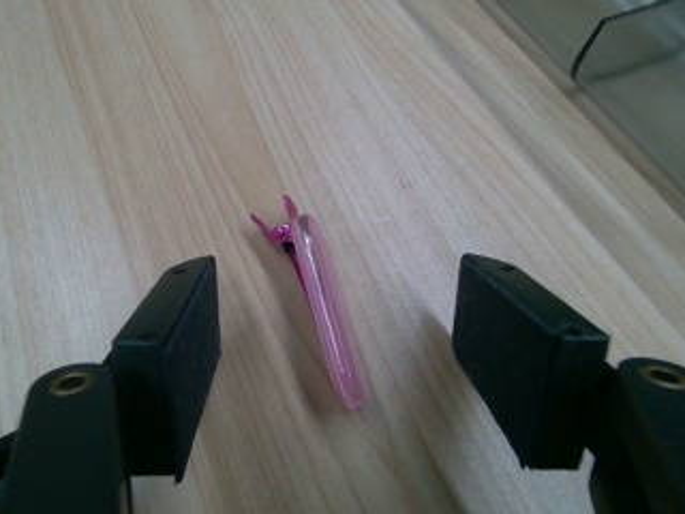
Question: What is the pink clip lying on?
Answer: A light wood-grain surface.

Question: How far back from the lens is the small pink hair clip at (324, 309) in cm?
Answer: 10.8 centimeters

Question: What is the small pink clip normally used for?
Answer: It is normally used to hold hair in place.

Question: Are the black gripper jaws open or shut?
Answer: The black gripper jaws are open.

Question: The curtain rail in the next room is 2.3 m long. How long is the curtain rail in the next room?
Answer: 2.3 m

